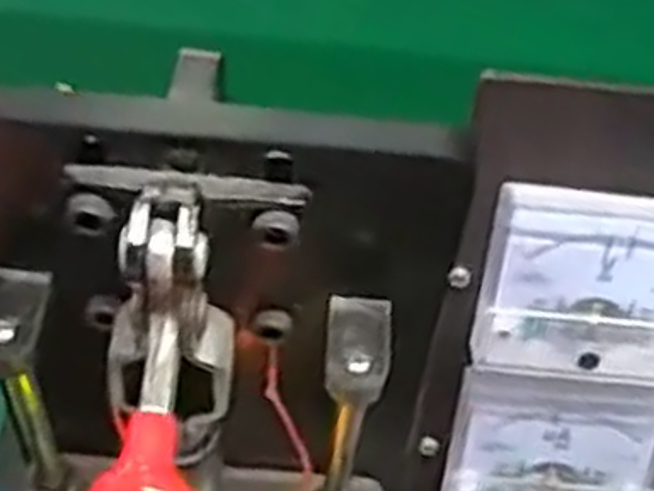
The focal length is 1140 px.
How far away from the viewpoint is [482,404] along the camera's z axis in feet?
1.129

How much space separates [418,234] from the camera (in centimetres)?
30.0

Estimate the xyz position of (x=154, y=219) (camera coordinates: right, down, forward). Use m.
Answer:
(-0.033, -0.005, 0.222)

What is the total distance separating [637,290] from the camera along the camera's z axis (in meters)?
0.323

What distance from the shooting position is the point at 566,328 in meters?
0.323

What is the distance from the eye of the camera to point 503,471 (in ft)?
1.190

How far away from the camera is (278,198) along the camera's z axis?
254 millimetres

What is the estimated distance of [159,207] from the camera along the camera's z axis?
22.3 cm

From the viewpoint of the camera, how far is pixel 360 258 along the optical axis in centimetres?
30.6

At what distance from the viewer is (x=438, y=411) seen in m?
0.361
